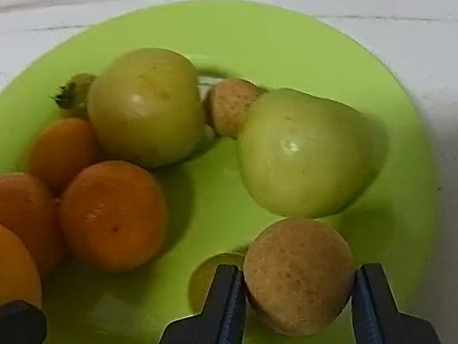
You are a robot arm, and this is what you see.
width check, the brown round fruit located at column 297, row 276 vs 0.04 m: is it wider no
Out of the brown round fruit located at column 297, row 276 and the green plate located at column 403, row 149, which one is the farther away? the green plate
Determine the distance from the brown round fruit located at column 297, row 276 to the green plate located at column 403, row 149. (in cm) 10.1 cm
